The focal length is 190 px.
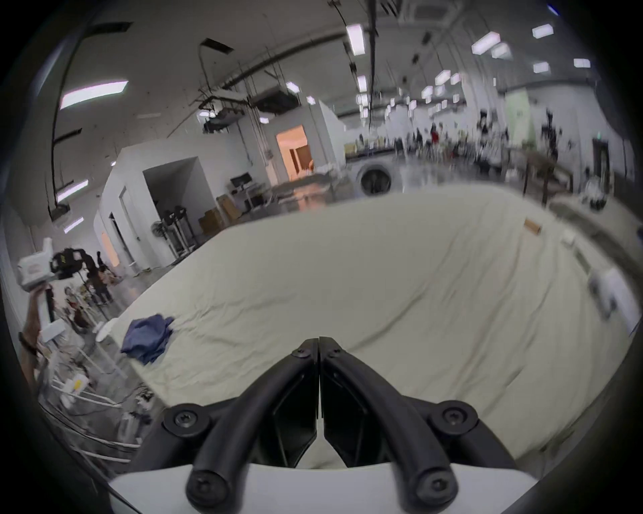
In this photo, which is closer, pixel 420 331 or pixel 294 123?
pixel 420 331

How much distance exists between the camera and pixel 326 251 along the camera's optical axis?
1.996 feet

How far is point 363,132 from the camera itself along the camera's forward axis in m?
6.537

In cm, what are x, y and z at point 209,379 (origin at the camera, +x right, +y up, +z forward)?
(-21.9, -23.8, 27.8)

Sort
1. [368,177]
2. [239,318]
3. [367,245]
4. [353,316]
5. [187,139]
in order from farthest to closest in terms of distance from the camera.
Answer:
[187,139], [368,177], [367,245], [239,318], [353,316]

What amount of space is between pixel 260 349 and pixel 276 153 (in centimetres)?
764.0

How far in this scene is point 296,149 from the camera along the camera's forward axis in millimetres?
6415

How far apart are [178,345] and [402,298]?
1.841 feet

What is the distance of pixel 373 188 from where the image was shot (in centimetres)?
211.6

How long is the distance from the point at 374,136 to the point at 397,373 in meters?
8.340

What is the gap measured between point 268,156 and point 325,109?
2.848m

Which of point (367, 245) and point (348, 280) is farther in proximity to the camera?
point (367, 245)

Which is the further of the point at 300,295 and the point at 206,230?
the point at 206,230

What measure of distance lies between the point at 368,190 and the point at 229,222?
15.907 ft

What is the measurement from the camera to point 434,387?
18.9 centimetres

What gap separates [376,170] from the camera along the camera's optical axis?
6.449 ft

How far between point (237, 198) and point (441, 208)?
647.4cm

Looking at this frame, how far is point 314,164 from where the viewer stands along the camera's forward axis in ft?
21.576

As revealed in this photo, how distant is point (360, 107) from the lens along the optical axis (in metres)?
6.033

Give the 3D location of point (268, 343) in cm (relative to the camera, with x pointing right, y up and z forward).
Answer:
(-10.6, -17.0, 34.3)

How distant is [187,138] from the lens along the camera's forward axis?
393.6cm

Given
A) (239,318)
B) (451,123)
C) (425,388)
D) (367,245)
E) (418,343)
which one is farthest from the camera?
(451,123)

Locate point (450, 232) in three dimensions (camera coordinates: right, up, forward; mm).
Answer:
(390, 75, 491)
